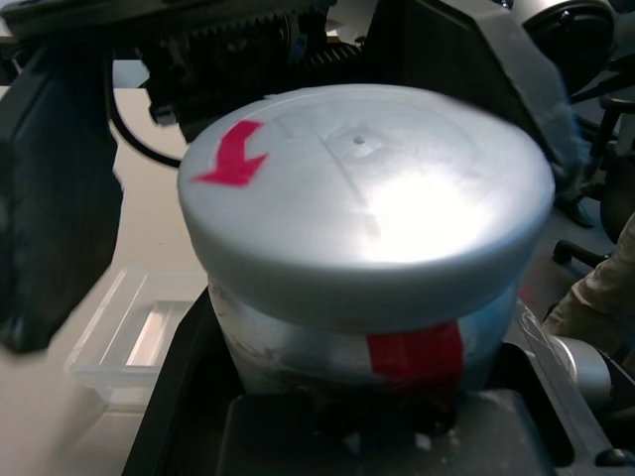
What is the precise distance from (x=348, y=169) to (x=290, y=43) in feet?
0.242

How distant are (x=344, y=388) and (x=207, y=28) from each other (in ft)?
0.322

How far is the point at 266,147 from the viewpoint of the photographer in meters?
0.070

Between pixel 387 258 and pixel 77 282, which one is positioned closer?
pixel 387 258

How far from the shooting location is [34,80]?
0.265 feet

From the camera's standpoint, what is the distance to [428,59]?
0.326 feet

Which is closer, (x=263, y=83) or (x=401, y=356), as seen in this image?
(x=401, y=356)

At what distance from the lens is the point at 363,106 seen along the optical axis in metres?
0.078

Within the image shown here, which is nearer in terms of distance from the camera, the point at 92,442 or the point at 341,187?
the point at 341,187

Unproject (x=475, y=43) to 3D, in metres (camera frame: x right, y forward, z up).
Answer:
(0.032, 0.080, 0.040)

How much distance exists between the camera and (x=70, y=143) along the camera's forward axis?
86 mm

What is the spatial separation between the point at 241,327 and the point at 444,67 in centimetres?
7.6

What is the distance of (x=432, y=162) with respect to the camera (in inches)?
2.56

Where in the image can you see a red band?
[417, 353]

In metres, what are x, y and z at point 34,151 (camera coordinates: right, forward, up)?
(-0.055, 0.074, 0.017)

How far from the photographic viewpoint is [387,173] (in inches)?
2.51

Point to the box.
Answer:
[128, 337]

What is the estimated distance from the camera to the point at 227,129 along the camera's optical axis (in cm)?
7.5
